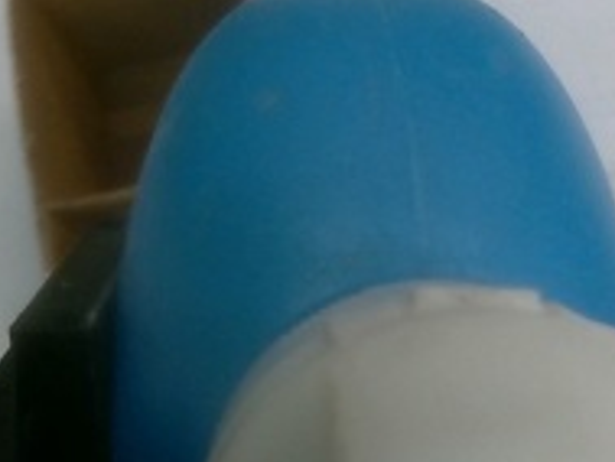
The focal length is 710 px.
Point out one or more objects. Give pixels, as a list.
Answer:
- blue bottle [379, 167]

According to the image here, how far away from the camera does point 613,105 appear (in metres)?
0.46

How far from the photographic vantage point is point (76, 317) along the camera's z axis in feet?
0.28

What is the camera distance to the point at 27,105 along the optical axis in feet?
0.93

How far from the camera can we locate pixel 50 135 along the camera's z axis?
30.9 centimetres

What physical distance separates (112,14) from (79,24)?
0.67 inches

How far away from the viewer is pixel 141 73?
0.44 meters

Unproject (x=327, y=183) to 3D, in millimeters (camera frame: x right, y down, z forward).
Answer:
(2, -5, 82)

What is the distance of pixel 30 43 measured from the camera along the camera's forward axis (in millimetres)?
298

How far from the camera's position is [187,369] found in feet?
0.27

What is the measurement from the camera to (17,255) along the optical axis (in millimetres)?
450

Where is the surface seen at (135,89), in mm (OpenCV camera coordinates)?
(-109, -89, 441)
